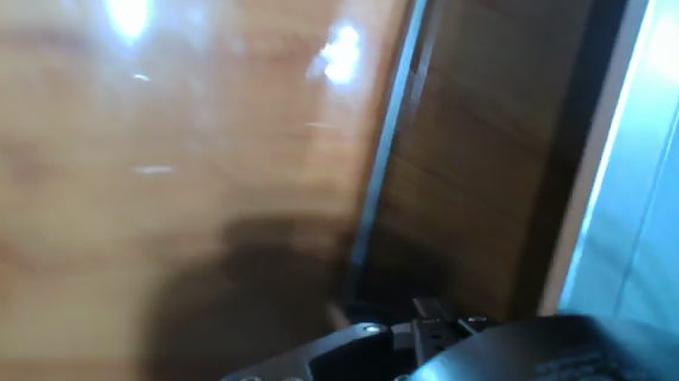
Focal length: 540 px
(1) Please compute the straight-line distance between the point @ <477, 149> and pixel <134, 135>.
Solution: 28.9 centimeters.
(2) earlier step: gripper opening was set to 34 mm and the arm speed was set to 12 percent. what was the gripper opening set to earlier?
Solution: the gripper opening was set to 34 mm.
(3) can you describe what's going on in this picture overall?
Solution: it's a blurry, tilted view of a shiny brown wood-look surface with bright light reflections and a dark shadow on it. a pale strip runs between it and a darker brown area, and there's a light blue panel on the right. part of a black gripper shows at the bottom.
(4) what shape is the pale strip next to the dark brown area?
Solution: long, thin and straight
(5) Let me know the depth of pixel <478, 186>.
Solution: 49.2 centimeters.
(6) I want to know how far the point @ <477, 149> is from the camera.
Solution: 48.6 centimeters.
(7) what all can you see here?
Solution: a glossy brown wood-look surface, a pale strip, a darker brown area, a light blue panel, a shadow and part of a black gripper.
